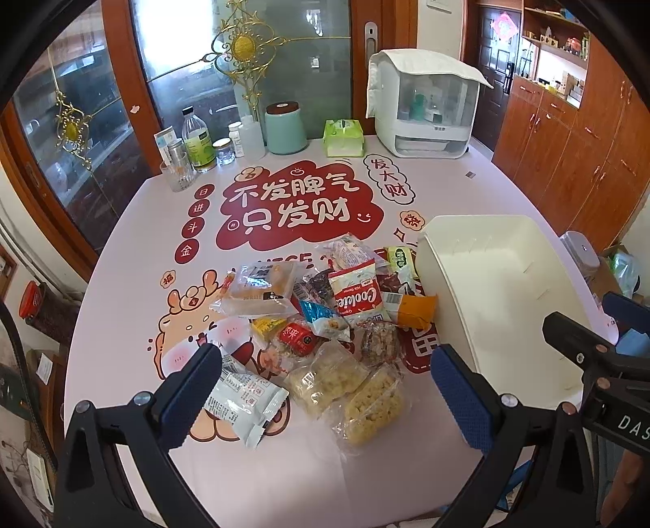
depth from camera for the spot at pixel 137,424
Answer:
around 4.9 cm
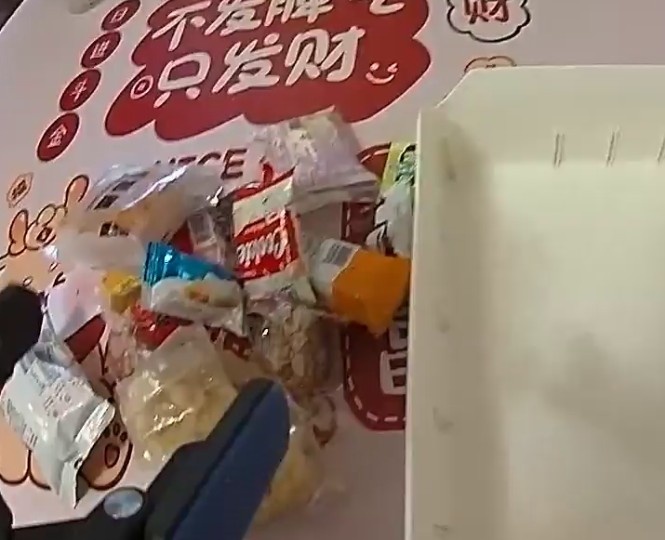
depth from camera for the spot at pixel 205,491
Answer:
around 8.8 cm
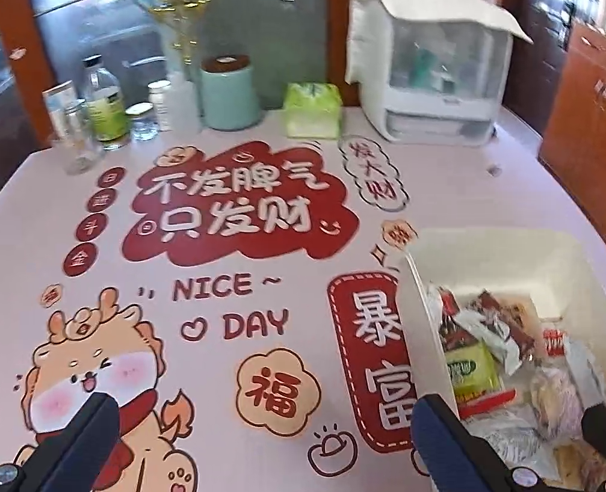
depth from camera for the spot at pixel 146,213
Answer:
around 51.0 cm
